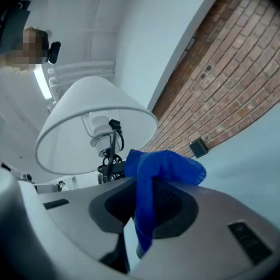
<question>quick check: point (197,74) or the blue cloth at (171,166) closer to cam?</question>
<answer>The blue cloth at (171,166).</answer>
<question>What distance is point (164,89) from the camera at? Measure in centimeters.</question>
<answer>73.6 centimeters.</answer>
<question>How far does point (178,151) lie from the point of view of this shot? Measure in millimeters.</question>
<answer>846 millimeters.</answer>
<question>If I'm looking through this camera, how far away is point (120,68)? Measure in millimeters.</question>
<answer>1159 millimeters.</answer>
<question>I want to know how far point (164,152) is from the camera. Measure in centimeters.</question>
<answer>9.6 centimeters.</answer>
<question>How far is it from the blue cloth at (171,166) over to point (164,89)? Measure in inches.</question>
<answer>34.4 inches.</answer>
